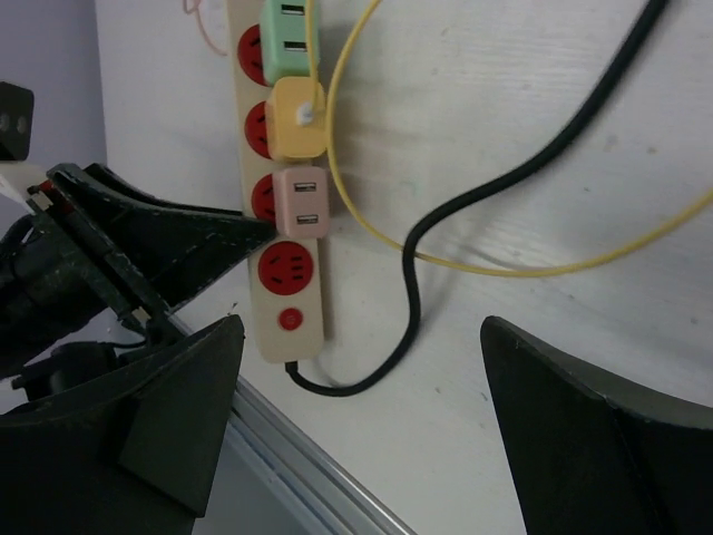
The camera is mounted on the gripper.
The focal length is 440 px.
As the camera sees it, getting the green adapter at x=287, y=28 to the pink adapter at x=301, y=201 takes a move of 0.004 meters to the right, 0.087 meters down and 0.020 meters forward.
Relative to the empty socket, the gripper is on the right.
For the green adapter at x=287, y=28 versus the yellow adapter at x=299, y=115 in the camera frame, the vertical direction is up.
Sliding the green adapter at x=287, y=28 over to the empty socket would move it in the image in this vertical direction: down.
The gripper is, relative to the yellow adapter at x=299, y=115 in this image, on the right.
